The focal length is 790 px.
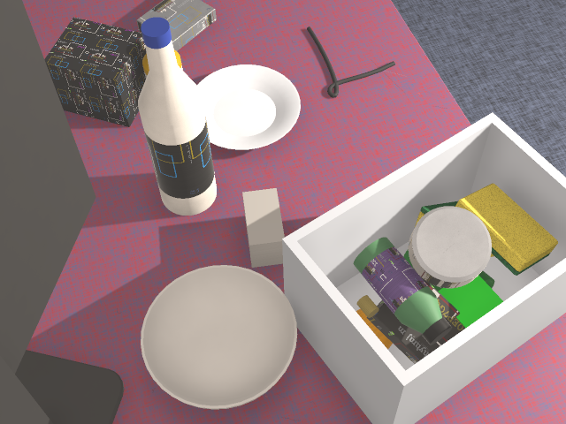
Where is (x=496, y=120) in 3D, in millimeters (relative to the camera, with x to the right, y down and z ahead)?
(248, -106, 922)

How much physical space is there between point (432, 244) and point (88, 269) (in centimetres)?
44.6

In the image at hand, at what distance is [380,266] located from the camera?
0.851 meters

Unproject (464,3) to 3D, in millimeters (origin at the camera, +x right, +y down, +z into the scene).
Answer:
(557, -639, 2434)

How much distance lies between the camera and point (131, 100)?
44.45 inches

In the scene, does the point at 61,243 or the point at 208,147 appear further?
the point at 208,147

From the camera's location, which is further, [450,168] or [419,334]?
[450,168]

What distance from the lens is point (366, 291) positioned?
3.244ft

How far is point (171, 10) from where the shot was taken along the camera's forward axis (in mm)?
1249

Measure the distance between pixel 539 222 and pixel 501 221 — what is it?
6.8 centimetres

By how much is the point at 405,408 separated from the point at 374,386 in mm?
38

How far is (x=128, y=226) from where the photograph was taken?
105.3 centimetres

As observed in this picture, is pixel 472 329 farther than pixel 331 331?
No

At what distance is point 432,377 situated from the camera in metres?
0.790

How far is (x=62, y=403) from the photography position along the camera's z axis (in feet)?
2.979

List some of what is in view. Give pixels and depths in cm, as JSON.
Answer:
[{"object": "bottle", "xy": [175, 126], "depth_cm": 90.9}, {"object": "tile", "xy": [471, 300], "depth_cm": 89.4}, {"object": "sponge", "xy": [509, 229], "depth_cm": 89.5}, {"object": "can", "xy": [449, 246], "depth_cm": 84.1}]

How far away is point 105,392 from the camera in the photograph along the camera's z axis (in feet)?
2.999

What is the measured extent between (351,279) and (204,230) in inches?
8.05
